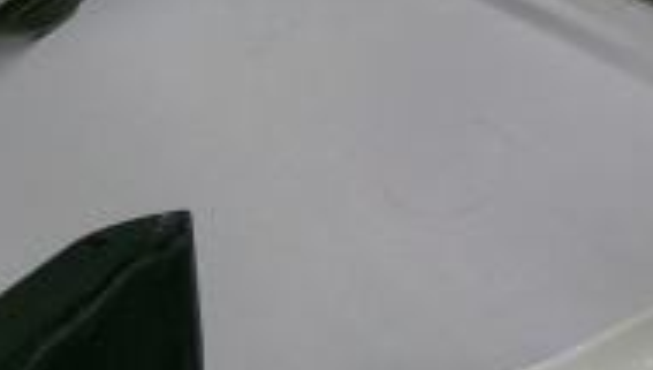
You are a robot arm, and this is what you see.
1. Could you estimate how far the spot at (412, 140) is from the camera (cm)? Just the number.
22.8
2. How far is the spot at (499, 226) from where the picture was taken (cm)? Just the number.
19.4
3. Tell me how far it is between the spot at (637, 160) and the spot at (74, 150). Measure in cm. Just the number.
19.5
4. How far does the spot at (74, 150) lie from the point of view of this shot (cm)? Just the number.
28.7
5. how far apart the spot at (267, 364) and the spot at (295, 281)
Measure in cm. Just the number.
2.5
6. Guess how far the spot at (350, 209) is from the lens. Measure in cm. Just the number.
21.7
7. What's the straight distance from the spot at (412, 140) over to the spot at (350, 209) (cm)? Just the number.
3.0
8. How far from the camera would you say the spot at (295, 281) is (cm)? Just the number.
20.7
